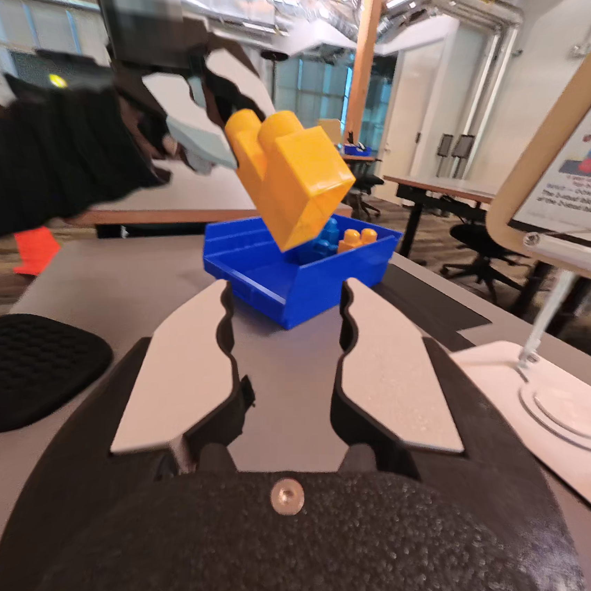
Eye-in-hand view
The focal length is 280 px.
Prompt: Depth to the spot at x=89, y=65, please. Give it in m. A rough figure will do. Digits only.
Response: 4.16

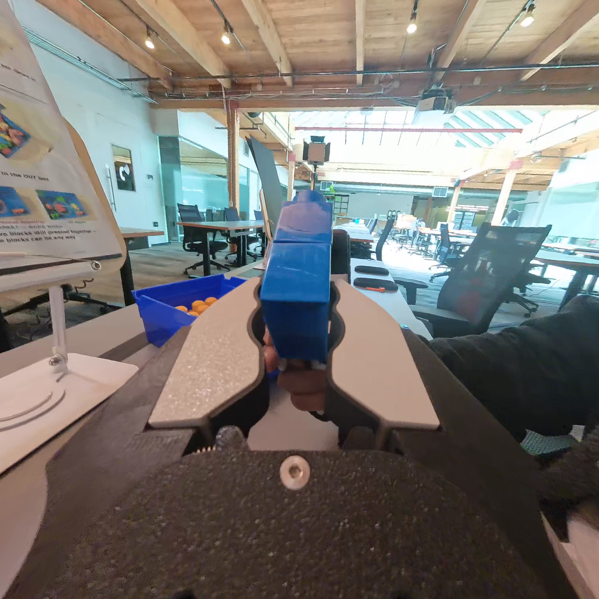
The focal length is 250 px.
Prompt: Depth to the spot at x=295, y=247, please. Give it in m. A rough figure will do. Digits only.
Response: 0.13

